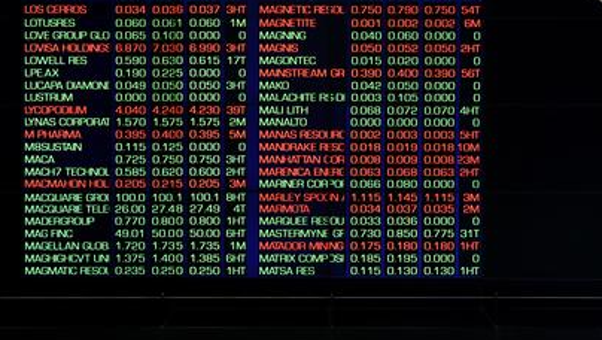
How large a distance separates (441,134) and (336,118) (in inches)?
22.4

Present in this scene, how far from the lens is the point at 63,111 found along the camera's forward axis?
6.42 meters

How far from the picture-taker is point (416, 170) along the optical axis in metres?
6.39

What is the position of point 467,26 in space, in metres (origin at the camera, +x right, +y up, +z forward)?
(0.88, 0.76, 6.36)

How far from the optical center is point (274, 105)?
21.0ft

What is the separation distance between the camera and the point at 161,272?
6457 mm

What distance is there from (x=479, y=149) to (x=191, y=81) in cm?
157

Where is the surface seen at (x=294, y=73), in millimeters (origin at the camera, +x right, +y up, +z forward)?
(-35, 509, 6380)

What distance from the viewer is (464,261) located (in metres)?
6.40

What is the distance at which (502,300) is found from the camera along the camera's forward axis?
6.50 meters

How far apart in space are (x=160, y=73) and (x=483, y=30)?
5.68ft

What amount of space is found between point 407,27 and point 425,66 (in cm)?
23

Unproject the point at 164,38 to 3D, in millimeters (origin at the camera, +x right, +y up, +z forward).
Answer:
(-719, 697, 6407)

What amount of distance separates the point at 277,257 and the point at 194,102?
3.06ft

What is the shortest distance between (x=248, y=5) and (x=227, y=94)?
1.59 ft

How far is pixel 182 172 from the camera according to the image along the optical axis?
21.1 feet

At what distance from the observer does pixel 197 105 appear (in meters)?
6.41

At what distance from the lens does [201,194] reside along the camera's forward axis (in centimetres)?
643
